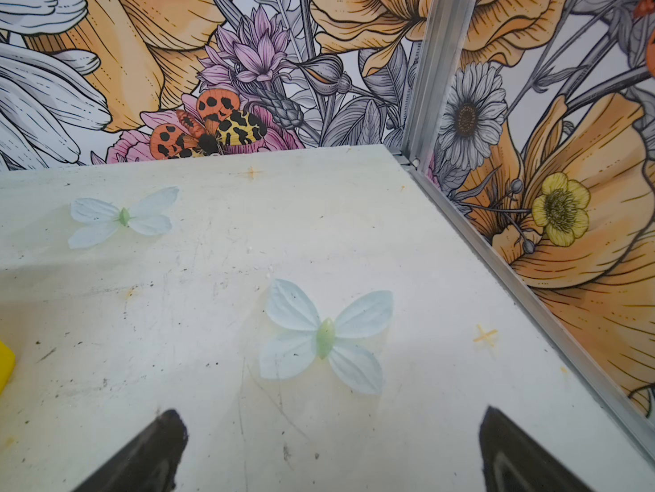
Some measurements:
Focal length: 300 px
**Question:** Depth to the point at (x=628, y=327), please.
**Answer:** 24.4 centimeters

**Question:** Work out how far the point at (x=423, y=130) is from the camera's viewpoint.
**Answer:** 45.4 centimeters

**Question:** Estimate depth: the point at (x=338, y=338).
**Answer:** 22.1 centimeters

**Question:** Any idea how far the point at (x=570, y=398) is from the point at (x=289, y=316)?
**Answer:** 20.2 centimeters

